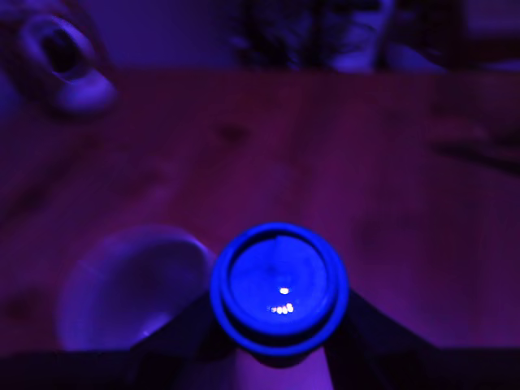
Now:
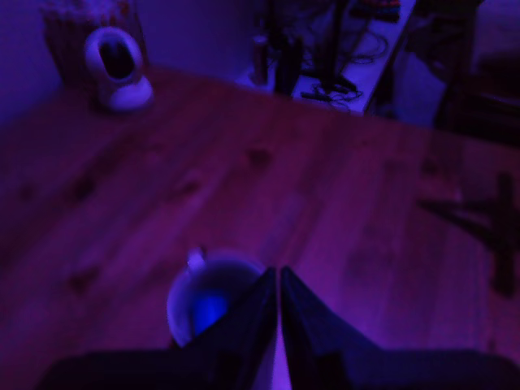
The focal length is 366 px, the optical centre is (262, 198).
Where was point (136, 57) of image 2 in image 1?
[85, 48]
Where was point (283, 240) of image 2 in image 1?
[269, 216]
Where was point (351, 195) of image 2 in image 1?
[348, 154]
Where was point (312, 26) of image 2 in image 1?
[293, 27]
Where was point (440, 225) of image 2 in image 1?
[467, 168]
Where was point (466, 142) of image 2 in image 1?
[479, 77]
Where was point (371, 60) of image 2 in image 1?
[360, 48]
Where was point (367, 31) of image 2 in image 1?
[351, 23]
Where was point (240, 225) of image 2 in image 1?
[214, 208]
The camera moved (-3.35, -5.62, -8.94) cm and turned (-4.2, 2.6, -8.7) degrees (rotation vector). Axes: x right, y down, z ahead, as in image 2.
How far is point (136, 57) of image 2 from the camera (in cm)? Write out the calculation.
Same point in image 1: (85, 48)
Lens distortion: small
Without the rotation = (85, 48) rotated by (4.2, -2.6, 8.7) degrees = (86, -16)
Parallax in y = -16 − 57 = -73 px
Pixels from centre = -16 − 198 = -214 px
Depth = (focal length × move down − pixels from centre × move ahead) ÷ parallax = (366 × (-5.62) − (-214) × (-8.94)) ÷ (-73) = (-2056.92 − 1913.16) ÷ (-73) = -3970.08 ÷ (-73) = 54.4 cm
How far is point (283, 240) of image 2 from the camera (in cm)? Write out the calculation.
Same point in image 1: (269, 216)
Lens distortion: small
Without the rotation = (269, 216) rotated by (4.2, -2.6, 8.7) degrees = (252, 189)
Parallax in y = 189 − 240 = -51 px
Pixels from centre = 189 − 198 = -9 px
Depth = (focal length × move down − pixels from centre × move ahead) ÷ parallax = (366 × (-5.62) − (-9) × (-8.94)) ÷ (-51) = (-2056.92 − 80.46) ÷ (-51) = -2137.38 ÷ (-51) = 41.9 cm
